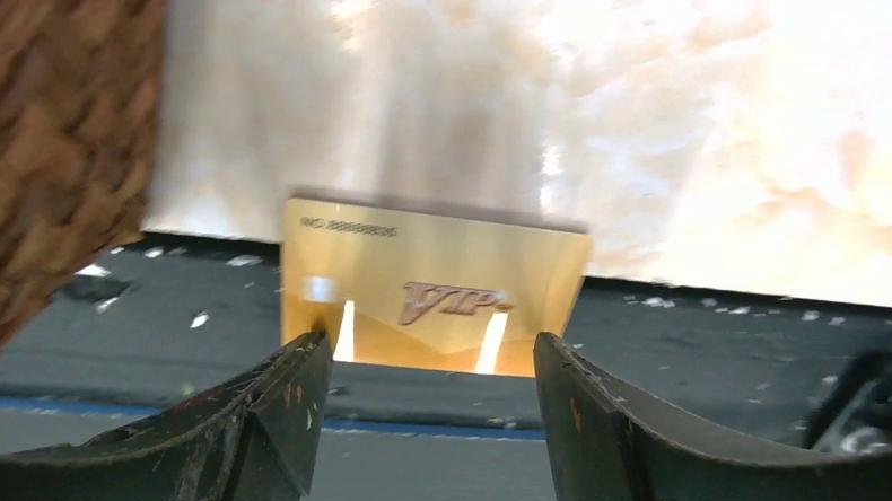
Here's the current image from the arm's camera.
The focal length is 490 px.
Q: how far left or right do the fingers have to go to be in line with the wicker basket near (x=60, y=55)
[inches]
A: left 2.1 inches
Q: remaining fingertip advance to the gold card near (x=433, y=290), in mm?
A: approx. 8 millimetres
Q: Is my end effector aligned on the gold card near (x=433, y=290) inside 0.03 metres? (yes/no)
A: yes
